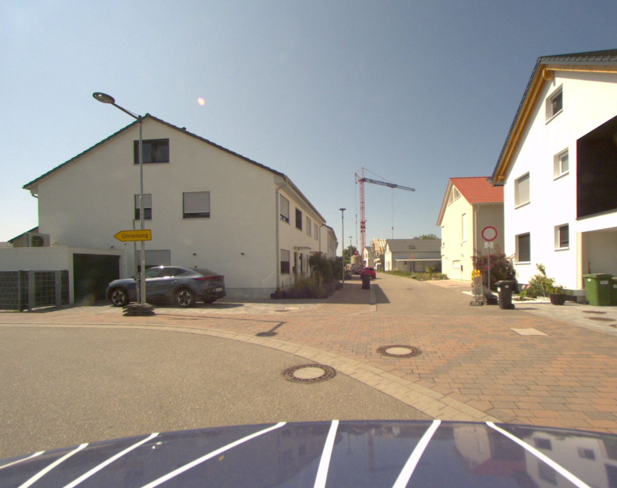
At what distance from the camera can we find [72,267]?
44.5 ft

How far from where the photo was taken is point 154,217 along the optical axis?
16.1m

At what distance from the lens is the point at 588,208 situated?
9970 mm

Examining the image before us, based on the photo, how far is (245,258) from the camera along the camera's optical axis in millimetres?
15017

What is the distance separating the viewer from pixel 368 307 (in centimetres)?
1218

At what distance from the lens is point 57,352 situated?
259 inches

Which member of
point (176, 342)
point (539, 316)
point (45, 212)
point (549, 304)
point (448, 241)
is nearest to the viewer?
point (176, 342)

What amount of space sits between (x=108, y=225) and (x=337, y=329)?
14463 millimetres

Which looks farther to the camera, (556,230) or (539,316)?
(556,230)

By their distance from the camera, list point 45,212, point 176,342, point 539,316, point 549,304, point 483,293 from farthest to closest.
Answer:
point 45,212 → point 483,293 → point 549,304 → point 539,316 → point 176,342

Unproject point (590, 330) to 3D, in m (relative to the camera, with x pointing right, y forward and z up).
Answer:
(6.63, 6.30, -2.01)

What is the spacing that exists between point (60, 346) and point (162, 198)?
33.6 feet

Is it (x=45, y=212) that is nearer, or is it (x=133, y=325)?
(x=133, y=325)

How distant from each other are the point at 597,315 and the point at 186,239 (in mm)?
16698

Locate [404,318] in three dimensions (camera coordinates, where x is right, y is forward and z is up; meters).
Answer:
(3.02, 8.94, -2.31)

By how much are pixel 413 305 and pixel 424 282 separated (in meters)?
15.6

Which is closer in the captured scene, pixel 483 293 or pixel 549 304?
pixel 549 304

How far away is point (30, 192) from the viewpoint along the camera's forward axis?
57.7 feet

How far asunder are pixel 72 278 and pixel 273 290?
829 centimetres

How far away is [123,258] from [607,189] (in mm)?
21012

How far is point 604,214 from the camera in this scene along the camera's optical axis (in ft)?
32.2

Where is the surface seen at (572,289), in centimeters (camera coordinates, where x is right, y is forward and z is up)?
(982, 1013, -165)

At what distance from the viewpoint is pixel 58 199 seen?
17.2 m
